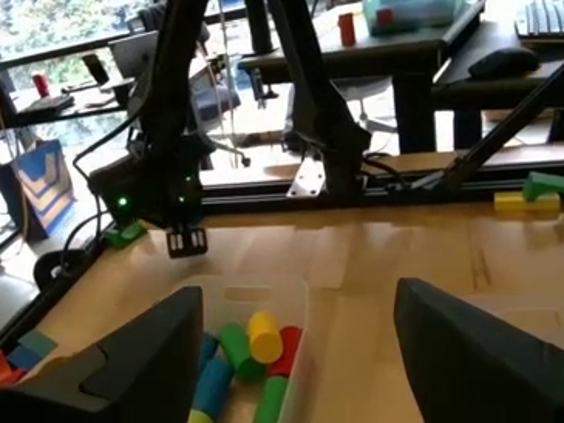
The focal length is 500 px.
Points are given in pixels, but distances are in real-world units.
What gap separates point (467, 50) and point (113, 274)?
2.795ft

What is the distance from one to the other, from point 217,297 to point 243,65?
70.4cm

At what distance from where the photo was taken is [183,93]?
57.7 centimetres

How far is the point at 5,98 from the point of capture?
2.233 metres

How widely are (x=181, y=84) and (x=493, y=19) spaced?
96.3cm

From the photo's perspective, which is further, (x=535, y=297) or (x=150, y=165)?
(x=150, y=165)

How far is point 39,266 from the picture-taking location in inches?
27.96

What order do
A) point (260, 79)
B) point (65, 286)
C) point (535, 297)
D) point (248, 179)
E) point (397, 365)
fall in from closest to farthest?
point (397, 365)
point (535, 297)
point (65, 286)
point (248, 179)
point (260, 79)

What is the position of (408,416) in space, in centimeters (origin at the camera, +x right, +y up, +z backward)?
(10.3, -16.9, -42.0)

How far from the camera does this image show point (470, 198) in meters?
0.704

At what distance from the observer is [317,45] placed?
650mm

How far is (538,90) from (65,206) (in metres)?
3.077

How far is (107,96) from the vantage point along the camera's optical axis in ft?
7.358

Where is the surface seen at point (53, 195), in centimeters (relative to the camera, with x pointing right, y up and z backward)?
(-147.2, 10.5, -308.9)

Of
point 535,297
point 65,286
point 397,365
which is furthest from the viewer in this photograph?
point 65,286

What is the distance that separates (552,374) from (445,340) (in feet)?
0.066

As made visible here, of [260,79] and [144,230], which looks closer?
[144,230]

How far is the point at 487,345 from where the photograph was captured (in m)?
0.076

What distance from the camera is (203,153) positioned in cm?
61.2

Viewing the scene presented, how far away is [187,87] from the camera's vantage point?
58.2cm

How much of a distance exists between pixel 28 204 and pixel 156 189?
104.43 inches

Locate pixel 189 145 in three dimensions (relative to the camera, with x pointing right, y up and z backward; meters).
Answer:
(-0.114, 0.080, -0.603)

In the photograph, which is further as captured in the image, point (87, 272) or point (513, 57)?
point (513, 57)
